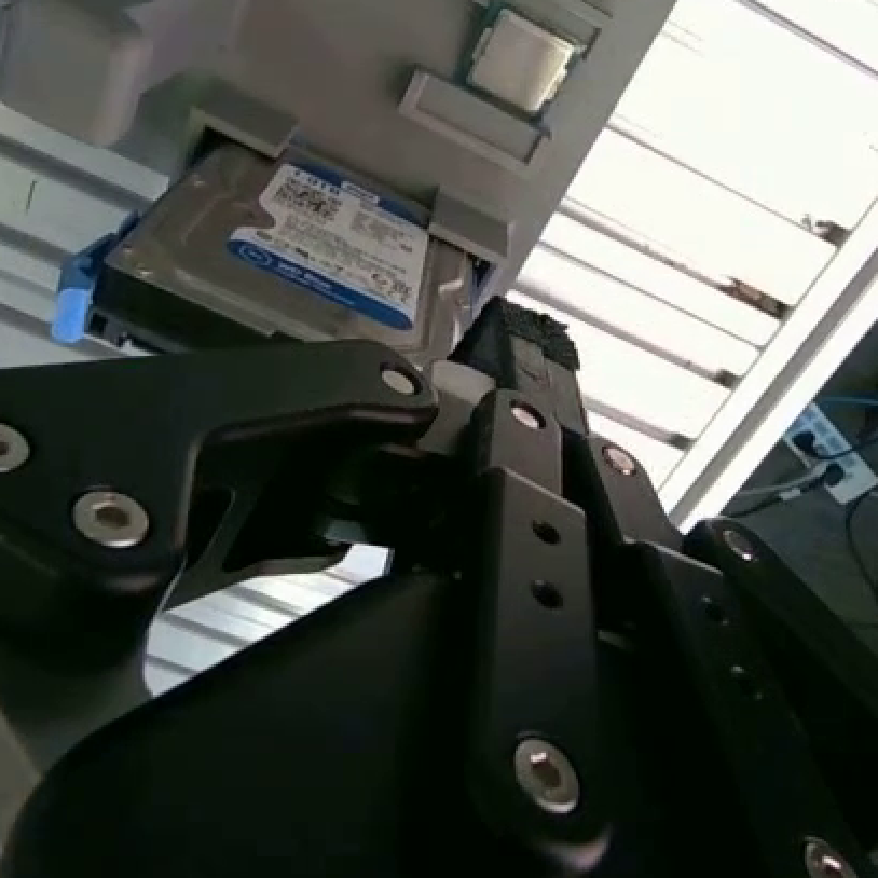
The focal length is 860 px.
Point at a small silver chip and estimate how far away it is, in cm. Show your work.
Location: (523, 61)
Opposite edges: (479, 41), (562, 83)
Size in the image = √((562 - 479)² + (83 - 41)²) = 93 px
Physical size ≈ 3.4 cm
Depth = focal length × physical size / size in the image = 860 × 3.4 / 93 = 31.4 cm
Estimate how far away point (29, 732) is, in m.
0.066
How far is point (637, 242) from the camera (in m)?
0.368
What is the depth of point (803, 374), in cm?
39.8
